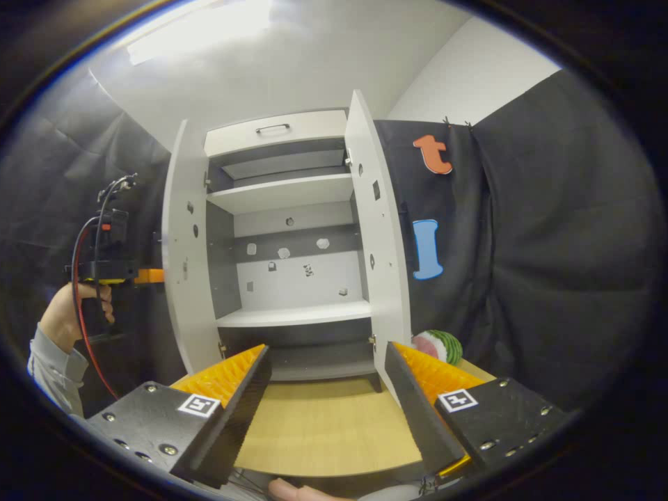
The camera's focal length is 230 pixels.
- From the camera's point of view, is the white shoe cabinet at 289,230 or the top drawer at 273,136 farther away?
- The white shoe cabinet is further away.
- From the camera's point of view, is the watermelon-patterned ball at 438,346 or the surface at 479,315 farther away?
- The surface at 479,315 is further away.
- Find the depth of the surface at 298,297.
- The surface at 298,297 sits about 82.6 centimetres away.
